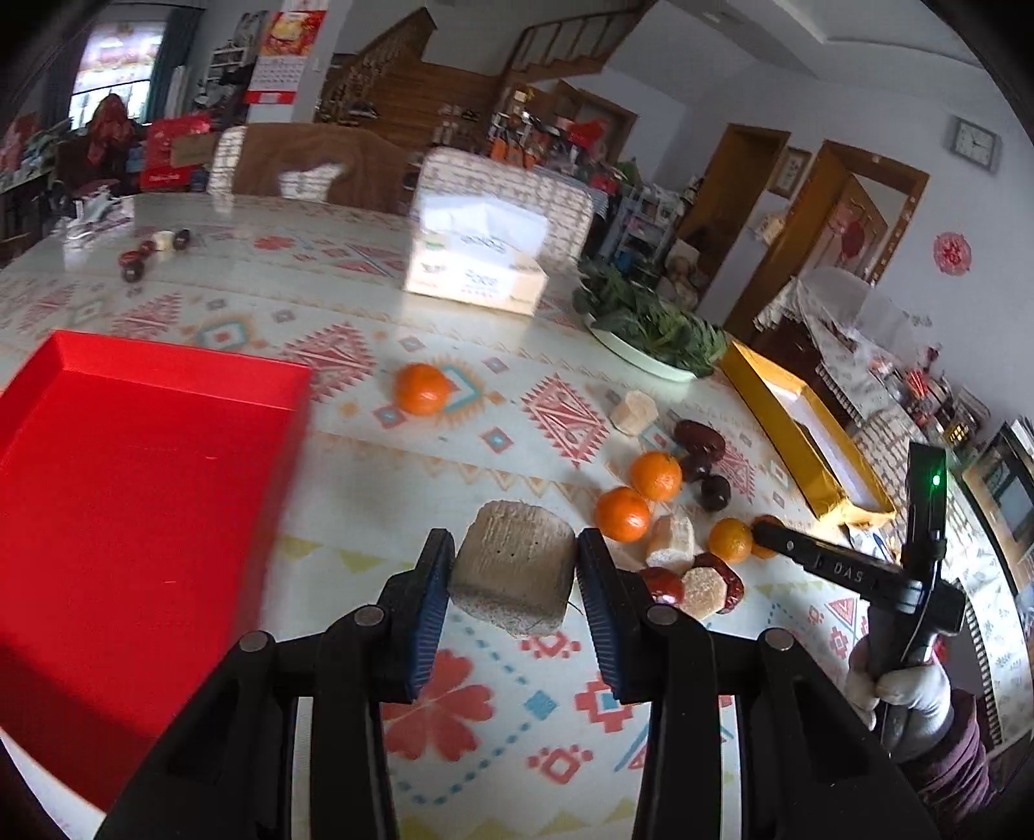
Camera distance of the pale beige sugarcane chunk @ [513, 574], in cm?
10.0 cm
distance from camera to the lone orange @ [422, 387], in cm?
23.4 cm
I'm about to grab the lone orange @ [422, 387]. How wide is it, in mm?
36 mm
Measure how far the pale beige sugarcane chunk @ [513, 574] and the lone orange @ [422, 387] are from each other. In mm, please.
159 mm
